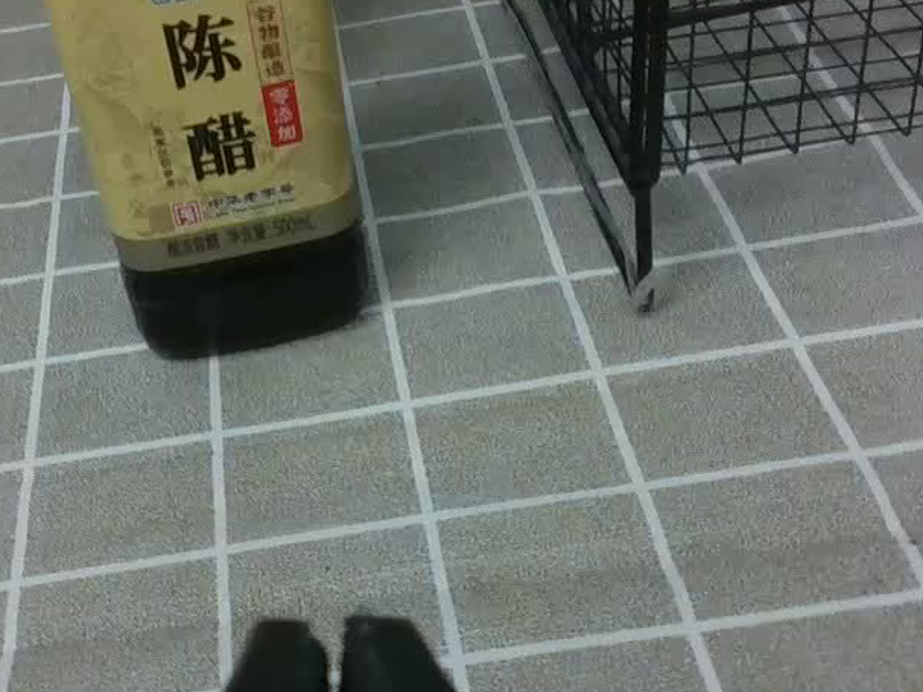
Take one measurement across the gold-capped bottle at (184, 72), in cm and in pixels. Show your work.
Real size ~ 6.8 cm
Edges: (68, 90), (339, 50)
Size in pixels = sqrt((339 - 68)**2 + (90 - 50)**2) = 274 px
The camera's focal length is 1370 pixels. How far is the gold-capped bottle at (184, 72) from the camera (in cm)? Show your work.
Distance from the camera = focal length * real size / size in pixels = 1370 * 6.8 / 274 = 34.0 cm
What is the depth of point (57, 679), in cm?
31.7
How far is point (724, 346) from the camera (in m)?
0.37
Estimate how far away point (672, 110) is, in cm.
44.6
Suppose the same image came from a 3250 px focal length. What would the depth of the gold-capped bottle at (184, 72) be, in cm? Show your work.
Distance from the camera = focal length * real size / size in pixels = 3250 * 6.8 / 274 = 80.7 cm
